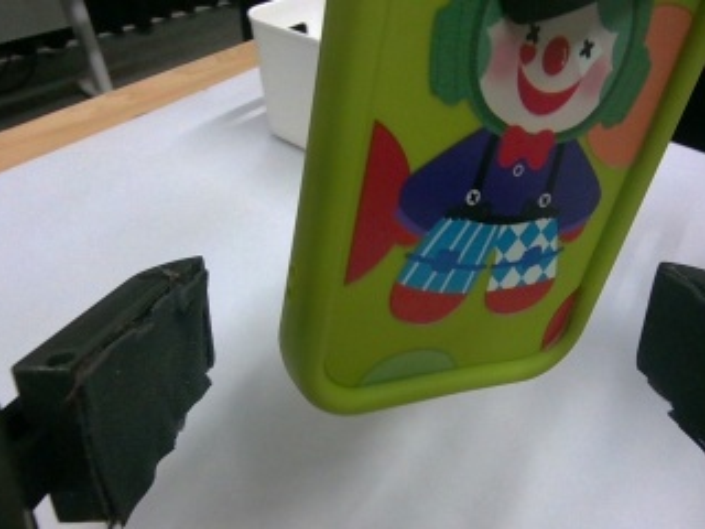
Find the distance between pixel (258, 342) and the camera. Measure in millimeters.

254

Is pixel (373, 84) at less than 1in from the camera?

Nope.

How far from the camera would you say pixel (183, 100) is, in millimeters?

440

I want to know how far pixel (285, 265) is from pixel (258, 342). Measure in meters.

0.058

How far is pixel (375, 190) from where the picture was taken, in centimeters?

6.8

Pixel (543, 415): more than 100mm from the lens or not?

Yep.

